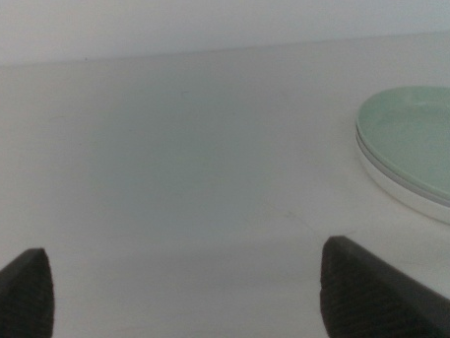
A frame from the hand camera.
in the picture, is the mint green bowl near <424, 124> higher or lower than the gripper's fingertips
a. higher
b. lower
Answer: a. higher
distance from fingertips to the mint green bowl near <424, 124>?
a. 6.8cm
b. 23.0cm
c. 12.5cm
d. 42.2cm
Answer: d. 42.2cm
